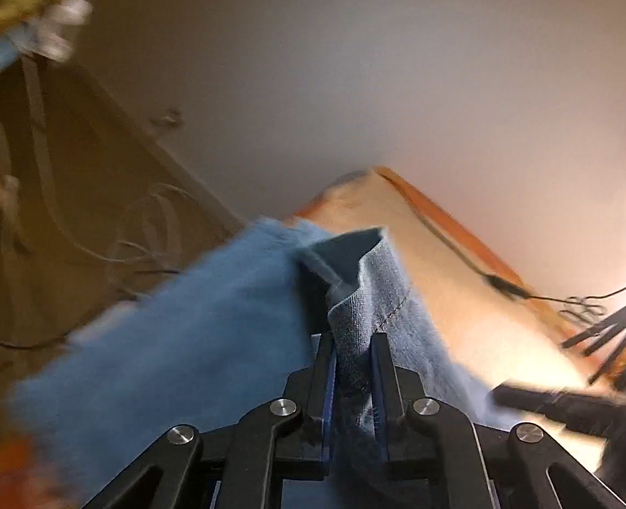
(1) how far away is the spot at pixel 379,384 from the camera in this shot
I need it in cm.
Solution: 8.8 centimetres.
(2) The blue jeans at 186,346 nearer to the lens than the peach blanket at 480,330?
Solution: Yes.
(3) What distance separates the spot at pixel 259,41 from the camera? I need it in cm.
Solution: 53.9 centimetres.
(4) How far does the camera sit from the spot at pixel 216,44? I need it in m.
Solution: 0.576 metres.
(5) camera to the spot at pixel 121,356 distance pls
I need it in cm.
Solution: 13.7 centimetres.
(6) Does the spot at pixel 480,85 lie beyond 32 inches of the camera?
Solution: No.
